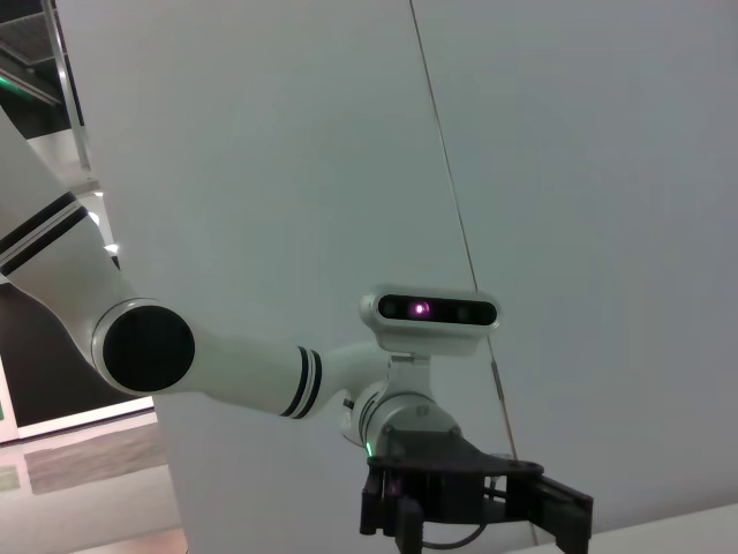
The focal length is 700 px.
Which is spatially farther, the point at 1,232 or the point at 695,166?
the point at 695,166

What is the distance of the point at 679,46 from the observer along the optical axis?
76.5cm

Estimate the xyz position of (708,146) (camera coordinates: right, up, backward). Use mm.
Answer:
(362, 145, -770)

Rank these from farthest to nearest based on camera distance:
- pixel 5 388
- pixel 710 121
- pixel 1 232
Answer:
pixel 5 388, pixel 710 121, pixel 1 232

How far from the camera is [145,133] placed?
0.82 metres

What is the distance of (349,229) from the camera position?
807mm

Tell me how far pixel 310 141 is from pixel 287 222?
0.318 ft

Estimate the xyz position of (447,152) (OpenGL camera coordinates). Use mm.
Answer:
(81, 143, -794)

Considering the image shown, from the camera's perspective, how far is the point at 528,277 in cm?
79.4

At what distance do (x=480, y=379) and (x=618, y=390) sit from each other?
154mm

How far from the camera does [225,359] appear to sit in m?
0.49

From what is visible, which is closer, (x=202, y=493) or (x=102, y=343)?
(x=102, y=343)

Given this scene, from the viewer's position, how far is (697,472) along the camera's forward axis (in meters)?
0.79

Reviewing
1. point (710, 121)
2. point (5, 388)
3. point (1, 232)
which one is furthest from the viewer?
point (5, 388)

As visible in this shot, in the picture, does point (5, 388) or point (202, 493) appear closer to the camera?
point (202, 493)

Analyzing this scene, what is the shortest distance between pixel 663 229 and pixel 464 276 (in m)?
0.23

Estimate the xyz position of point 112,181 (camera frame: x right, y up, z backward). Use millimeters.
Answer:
(-312, 114, -831)

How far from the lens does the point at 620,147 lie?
779 millimetres

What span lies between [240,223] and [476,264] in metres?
0.28

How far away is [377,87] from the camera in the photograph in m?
0.80

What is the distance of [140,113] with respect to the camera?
0.82 meters

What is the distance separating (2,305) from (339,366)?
3.80 m

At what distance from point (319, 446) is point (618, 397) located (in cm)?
34.4
